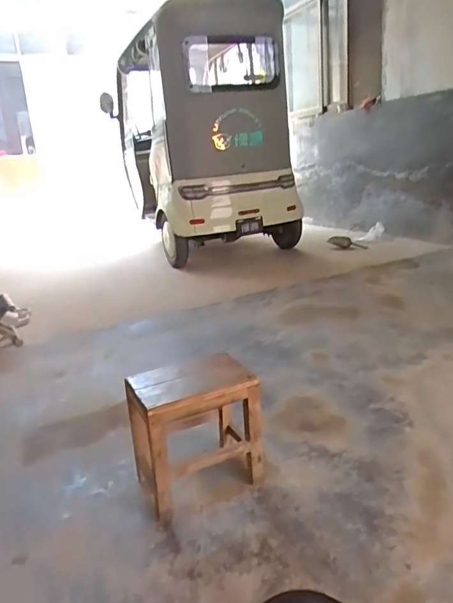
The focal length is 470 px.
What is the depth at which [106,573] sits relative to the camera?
3.092ft

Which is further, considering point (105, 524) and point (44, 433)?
point (44, 433)

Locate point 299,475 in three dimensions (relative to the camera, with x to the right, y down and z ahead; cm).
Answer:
(18.4, 43.8, 118.0)

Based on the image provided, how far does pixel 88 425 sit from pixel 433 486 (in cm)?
100.5

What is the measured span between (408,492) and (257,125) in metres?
2.176

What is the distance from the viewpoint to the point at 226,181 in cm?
286.4

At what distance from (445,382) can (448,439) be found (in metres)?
0.315

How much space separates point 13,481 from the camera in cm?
125.9

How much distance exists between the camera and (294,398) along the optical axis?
151.6 centimetres

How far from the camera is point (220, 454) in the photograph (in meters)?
1.083

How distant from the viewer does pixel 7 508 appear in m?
1.147

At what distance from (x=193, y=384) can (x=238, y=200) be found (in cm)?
199.4

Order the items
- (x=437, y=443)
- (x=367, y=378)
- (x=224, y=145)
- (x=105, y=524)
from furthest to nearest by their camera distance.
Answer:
(x=224, y=145), (x=367, y=378), (x=437, y=443), (x=105, y=524)

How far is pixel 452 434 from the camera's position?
129.1 cm

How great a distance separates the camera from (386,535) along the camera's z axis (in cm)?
98.0

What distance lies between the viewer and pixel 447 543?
0.956m

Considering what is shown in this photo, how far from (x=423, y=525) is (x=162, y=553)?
0.559m

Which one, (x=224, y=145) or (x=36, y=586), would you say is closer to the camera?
(x=36, y=586)

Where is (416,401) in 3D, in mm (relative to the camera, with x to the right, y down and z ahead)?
(584, 309, 1443)

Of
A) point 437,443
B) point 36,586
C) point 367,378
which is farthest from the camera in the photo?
point 367,378

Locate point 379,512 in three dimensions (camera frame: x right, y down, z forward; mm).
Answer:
(341, 470, 1041)

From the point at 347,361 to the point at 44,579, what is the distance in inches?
44.30

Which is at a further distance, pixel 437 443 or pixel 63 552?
pixel 437 443
